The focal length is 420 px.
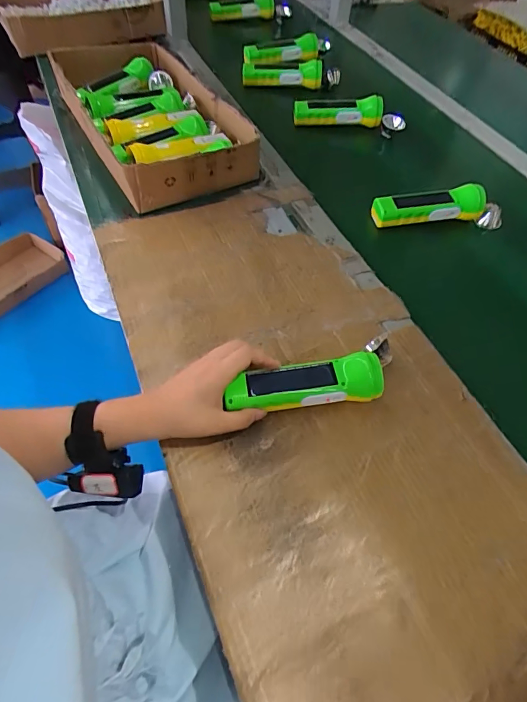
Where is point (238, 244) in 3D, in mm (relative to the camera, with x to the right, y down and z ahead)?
(-34, -147, 589)

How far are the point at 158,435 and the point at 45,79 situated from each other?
85.9cm

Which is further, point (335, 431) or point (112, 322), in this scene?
point (112, 322)

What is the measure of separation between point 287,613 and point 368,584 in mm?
73

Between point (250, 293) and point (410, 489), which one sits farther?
point (250, 293)

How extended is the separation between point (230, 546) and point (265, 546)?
3.2 cm

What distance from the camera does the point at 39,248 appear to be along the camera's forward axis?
4.835 feet

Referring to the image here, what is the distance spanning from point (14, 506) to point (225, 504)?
203mm

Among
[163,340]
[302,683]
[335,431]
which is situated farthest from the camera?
[163,340]

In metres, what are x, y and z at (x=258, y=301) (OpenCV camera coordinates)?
(-0.006, -0.063, 0.542)

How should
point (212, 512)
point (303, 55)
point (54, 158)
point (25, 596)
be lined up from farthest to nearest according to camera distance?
point (54, 158), point (303, 55), point (212, 512), point (25, 596)

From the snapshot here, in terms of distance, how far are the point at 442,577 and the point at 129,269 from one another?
0.489 metres

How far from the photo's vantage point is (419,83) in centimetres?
92.6

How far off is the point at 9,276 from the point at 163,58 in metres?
0.988

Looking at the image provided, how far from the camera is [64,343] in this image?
1385 millimetres

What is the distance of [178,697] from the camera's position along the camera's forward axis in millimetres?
362

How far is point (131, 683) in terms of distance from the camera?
28.8cm

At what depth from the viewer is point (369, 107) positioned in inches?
31.50

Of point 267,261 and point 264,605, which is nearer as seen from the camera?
point 264,605

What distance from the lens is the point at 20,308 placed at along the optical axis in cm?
138.2

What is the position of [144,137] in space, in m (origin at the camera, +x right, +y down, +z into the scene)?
(-0.187, -0.336, 0.669)

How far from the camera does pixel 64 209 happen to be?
3.830ft

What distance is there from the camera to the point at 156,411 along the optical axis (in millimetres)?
405
